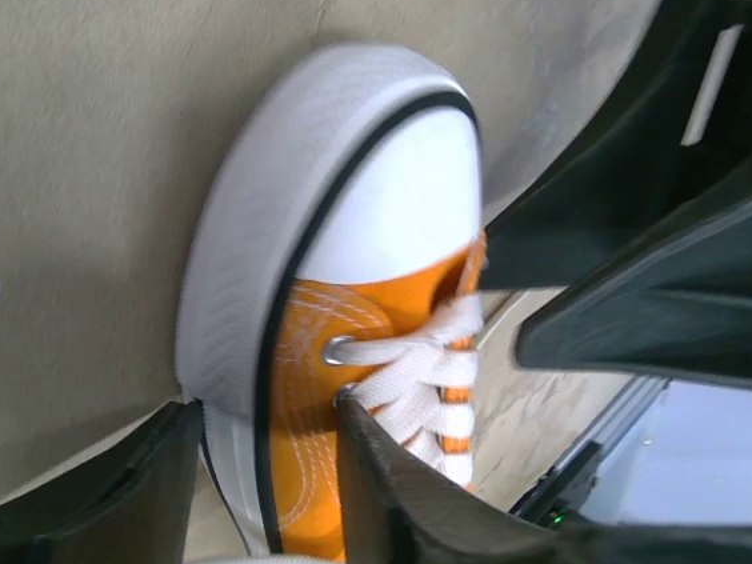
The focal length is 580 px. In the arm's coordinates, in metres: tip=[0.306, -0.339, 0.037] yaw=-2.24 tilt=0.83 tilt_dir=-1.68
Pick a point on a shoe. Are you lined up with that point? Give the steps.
Shoe: at (331, 314)
Where the gripper would land if it went straight down: (265, 413)
Gap right in the image ≈ 0.010 m
Gap up in the image ≈ 0.029 m
Image right, in the arm's axes = (cos(yaw), sin(yaw)) = (cos(-2.24), sin(-2.24)) = (-0.620, -0.784)
Image up, in the arm's axes = (-sin(yaw), cos(yaw)) = (0.784, -0.620)
Move = gap right * image right + gap up * image up = 0.010 * (-0.620, -0.784) + 0.029 * (0.784, -0.620) = (0.017, -0.026) m
Goal = tip + move = (0.306, -0.339) + (0.017, -0.026) = (0.323, -0.365) m
Distance to move = sqrt(0.017^2 + (-0.026)^2) = 0.031 m
Lined up (within 0.02 m)? 0.031 >= 0.02, so no
